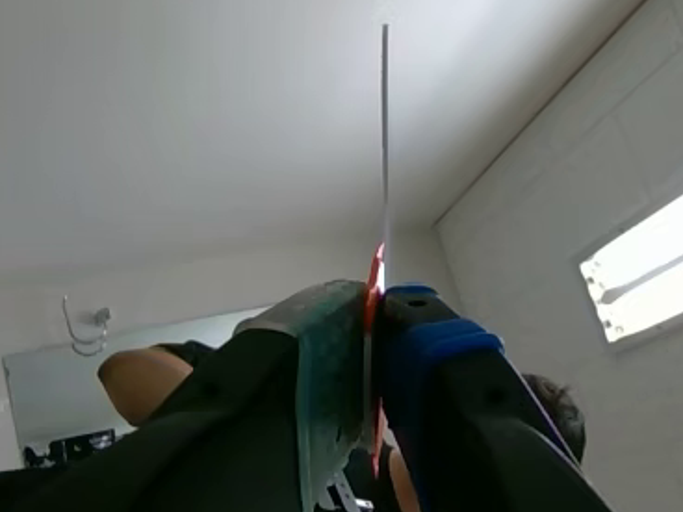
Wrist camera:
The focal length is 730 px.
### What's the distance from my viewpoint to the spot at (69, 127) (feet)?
5.7

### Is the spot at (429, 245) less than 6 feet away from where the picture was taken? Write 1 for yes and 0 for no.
0

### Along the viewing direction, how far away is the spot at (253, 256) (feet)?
8.9

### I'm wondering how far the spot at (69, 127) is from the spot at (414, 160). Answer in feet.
3.4

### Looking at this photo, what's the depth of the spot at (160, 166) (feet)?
6.5

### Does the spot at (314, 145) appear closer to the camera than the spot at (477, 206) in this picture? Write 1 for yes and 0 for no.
1

